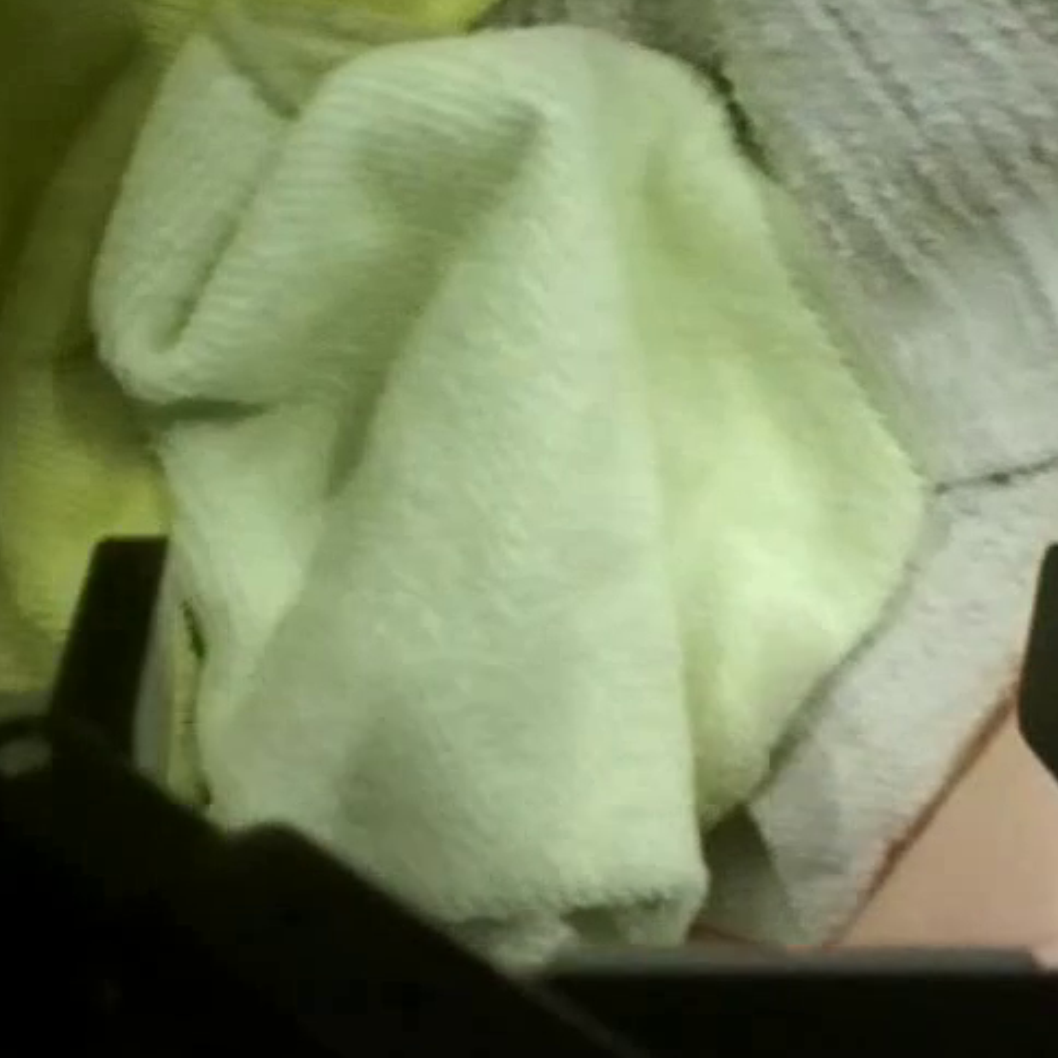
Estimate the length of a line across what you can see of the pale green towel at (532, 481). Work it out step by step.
Actual size ≈ 10.7 cm
Endpoints: (94, 269), (863, 642)
Size in the image = √((863 − 94)² + (642 − 269)²) = 855 px
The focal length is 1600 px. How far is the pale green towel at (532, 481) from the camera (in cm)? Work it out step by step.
Depth = focal length × actual size / size in the image = 1600 × 10.7 / 855 = 20.0 cm
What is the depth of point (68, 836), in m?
0.105
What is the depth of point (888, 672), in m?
0.200
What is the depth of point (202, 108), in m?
0.189
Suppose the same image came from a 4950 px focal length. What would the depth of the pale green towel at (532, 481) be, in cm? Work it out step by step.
Depth = focal length × actual size / size in the image = 4950 × 10.7 / 855 = 61.9 cm
